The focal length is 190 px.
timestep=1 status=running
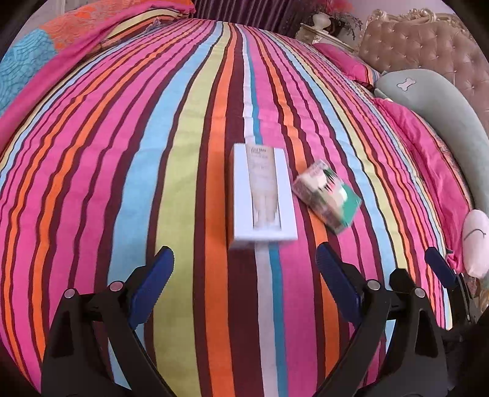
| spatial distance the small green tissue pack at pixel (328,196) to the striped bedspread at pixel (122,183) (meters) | 0.19 |
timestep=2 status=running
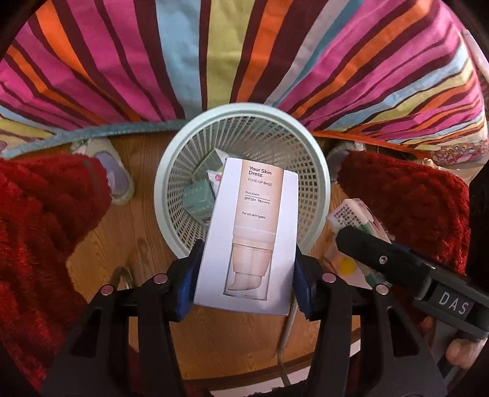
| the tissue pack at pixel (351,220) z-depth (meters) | 0.11 |
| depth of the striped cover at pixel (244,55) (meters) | 0.13 |
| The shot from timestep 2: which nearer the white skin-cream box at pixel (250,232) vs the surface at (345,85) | white skin-cream box at pixel (250,232) |
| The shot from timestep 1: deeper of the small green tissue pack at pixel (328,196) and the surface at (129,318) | small green tissue pack at pixel (328,196) |
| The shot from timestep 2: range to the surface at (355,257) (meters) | 0.10 |
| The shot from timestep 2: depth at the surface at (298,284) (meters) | 0.08 |
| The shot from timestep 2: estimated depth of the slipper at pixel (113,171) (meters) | 0.32 |
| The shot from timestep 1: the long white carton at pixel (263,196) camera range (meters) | 0.14 |
